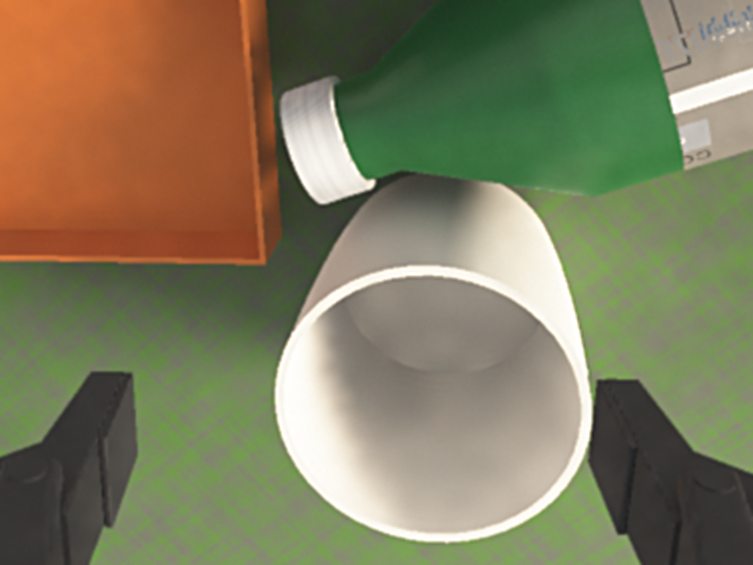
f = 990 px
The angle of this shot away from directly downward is 25 deg.
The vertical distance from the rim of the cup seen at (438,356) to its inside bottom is 2.8 in.
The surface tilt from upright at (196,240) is 1 deg.
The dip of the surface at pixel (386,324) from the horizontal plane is 0 deg.
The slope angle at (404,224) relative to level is 89 deg.
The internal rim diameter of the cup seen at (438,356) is 2.6 in.
